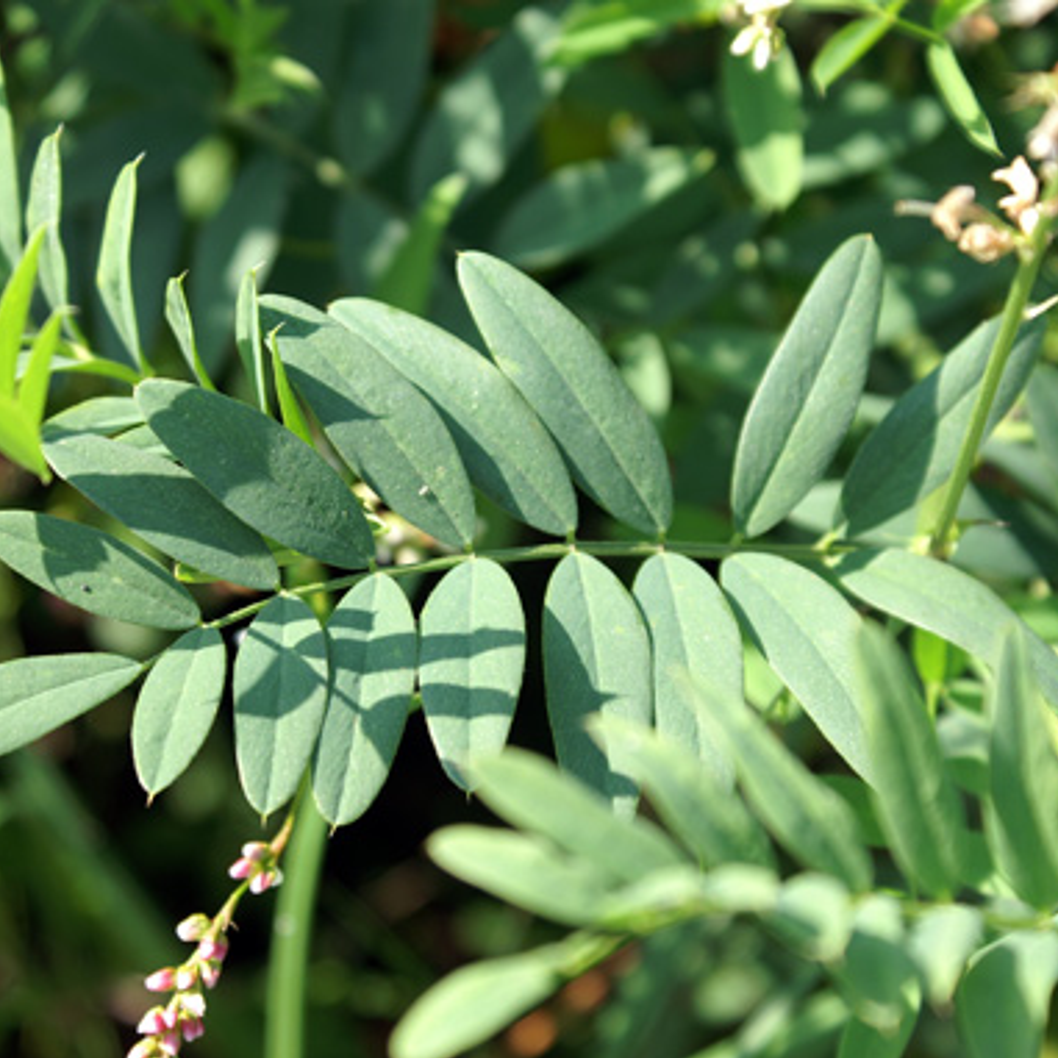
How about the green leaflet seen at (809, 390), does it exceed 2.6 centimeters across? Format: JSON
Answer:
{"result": false}
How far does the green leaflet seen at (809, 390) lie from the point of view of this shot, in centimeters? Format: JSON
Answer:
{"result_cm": 25.0}
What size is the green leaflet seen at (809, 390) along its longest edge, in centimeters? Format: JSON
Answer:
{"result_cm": 3.4}
